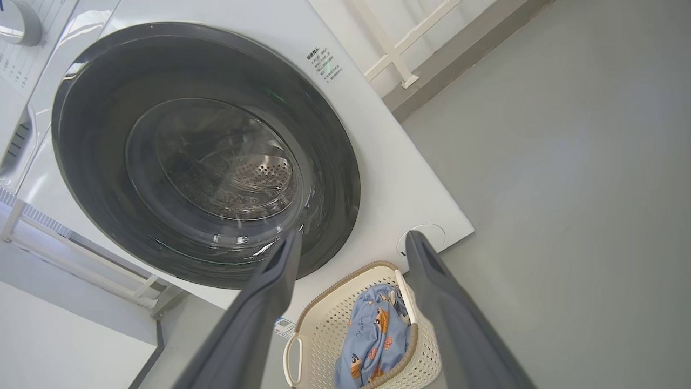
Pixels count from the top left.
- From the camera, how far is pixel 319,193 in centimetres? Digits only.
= 45.7
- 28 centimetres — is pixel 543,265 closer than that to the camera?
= no
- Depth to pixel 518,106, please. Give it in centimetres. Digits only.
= 73.8
